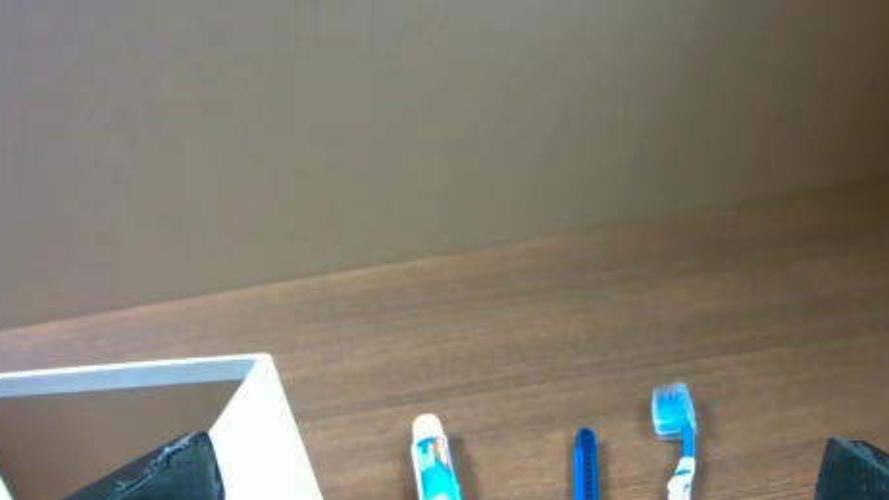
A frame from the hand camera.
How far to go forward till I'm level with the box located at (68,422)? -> 18.3 cm
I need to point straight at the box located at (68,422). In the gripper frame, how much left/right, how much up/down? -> 24.8 cm left / 15.4 cm down
